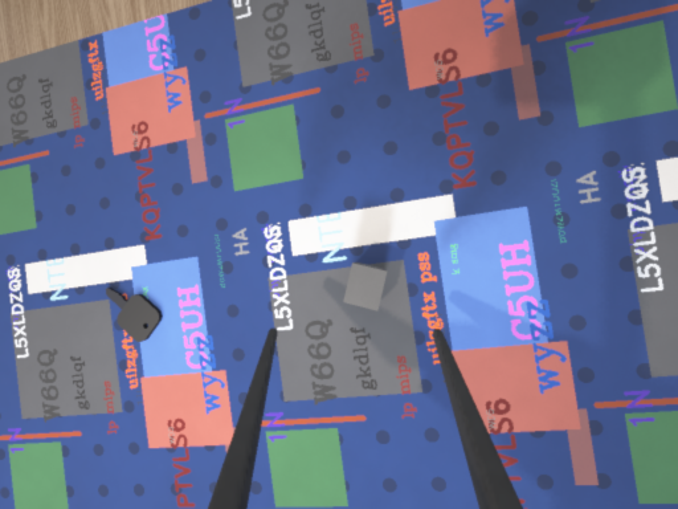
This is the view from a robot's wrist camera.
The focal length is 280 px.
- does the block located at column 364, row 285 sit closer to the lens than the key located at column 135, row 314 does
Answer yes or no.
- Yes.
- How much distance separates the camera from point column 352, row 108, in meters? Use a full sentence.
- The depth of point column 352, row 108 is 0.172 m.
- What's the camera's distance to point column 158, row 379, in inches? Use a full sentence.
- Point column 158, row 379 sits 7.5 in from the camera.
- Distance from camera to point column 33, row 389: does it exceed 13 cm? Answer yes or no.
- Yes.
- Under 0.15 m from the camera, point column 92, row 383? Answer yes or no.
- No.
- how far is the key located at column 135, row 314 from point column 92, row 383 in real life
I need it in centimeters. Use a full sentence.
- In the real scene, point column 92, row 383 and the key located at column 135, row 314 are separated by 6.5 cm, point to point.
